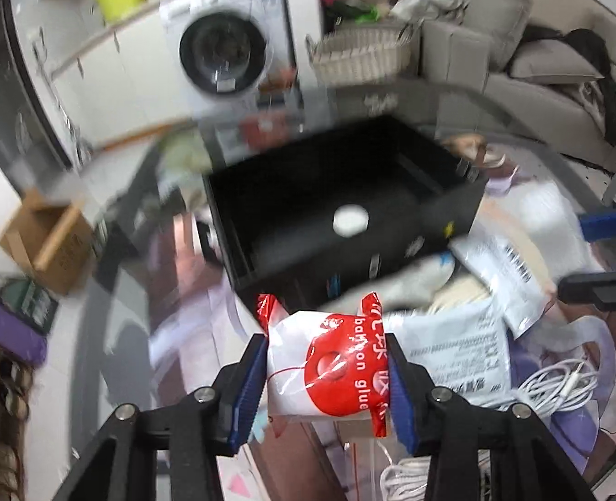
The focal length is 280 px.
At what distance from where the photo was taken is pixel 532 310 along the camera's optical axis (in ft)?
0.484

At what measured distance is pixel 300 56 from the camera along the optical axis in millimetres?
1098

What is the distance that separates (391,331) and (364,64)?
1.065 meters

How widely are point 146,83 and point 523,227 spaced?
1864 mm

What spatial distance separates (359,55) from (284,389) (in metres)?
1.097

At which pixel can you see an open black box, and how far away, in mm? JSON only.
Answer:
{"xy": [349, 202], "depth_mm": 255}

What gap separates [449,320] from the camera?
5.79 inches

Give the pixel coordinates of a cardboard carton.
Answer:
(47,243)

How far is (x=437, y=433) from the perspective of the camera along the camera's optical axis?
0.056 m

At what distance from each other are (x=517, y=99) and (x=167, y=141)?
1.307 meters

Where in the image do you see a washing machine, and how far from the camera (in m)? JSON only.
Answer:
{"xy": [225, 51], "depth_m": 1.097}

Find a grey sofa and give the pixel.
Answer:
[532, 69]

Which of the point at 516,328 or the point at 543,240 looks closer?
the point at 516,328

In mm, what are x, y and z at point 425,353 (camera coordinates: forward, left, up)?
(145, -68, -59)

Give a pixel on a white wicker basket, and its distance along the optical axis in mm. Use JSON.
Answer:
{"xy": [363, 55], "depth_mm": 850}

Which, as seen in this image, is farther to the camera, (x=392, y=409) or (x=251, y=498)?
(x=251, y=498)

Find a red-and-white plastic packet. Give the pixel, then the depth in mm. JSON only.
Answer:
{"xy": [326, 371], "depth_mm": 93}

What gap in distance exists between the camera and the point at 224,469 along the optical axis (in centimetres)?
13.2

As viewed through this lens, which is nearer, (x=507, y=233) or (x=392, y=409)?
(x=392, y=409)

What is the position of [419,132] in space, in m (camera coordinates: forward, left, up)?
(0.196, -0.086, 0.094)

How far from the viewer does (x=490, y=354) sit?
0.445 feet

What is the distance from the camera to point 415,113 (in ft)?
1.291

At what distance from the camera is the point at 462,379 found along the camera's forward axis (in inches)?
5.28
